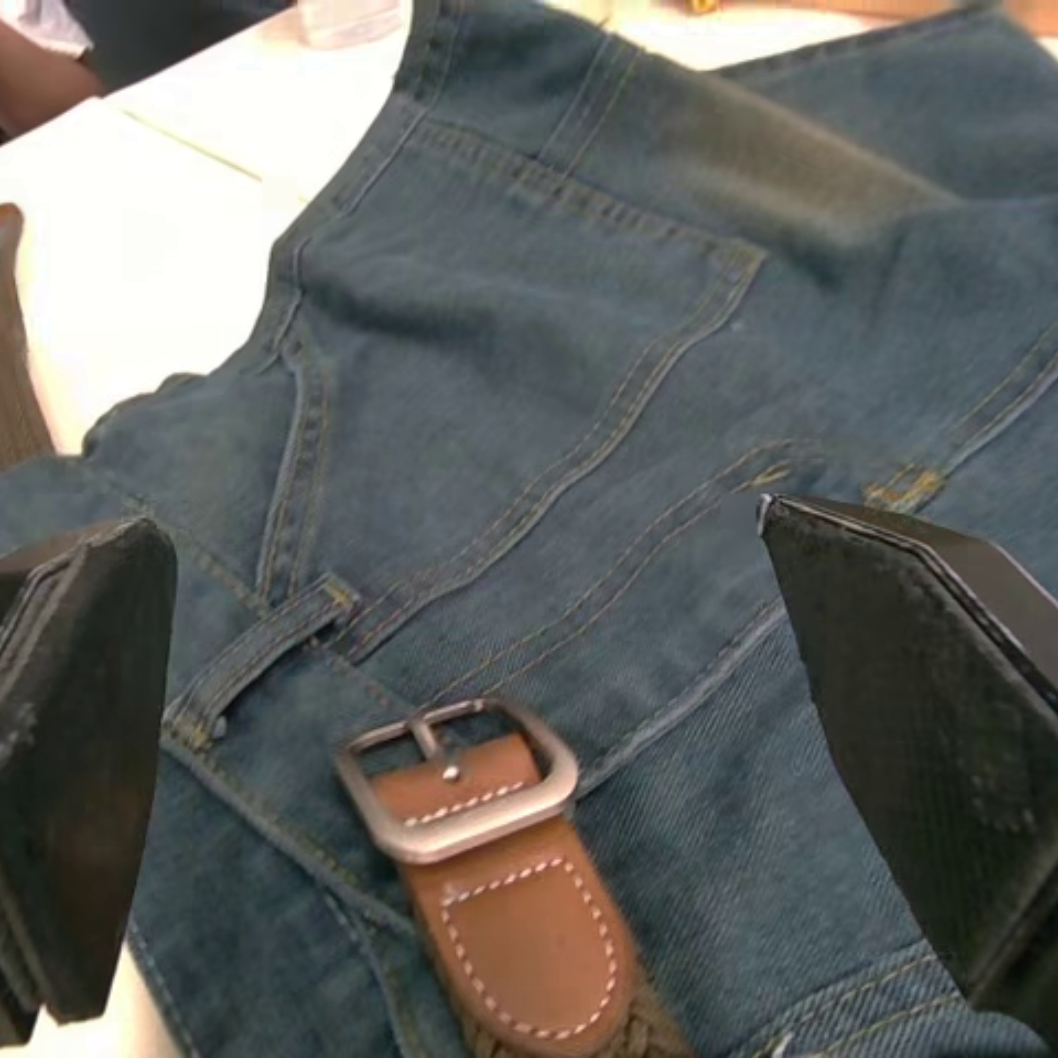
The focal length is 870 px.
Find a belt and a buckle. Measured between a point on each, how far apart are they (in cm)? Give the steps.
Belt: pixel (532, 948), depth: about 14.3 cm
Buckle: pixel (426, 843), depth: about 15.4 cm
Offset in the image plane: about 2.2 cm
Depth offset = 15.4 - 14.3 = 1.1 cm
Straight-line distance = sqrt(offset in the image plane^2 + depth offset^2) = sqrt(2.2^2 + 1.1^2) = 2.5 cm
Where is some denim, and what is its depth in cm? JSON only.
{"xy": [607, 292], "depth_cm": 29.4}
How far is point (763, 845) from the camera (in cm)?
16.1
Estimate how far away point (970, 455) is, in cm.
21.1
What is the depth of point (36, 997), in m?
0.06
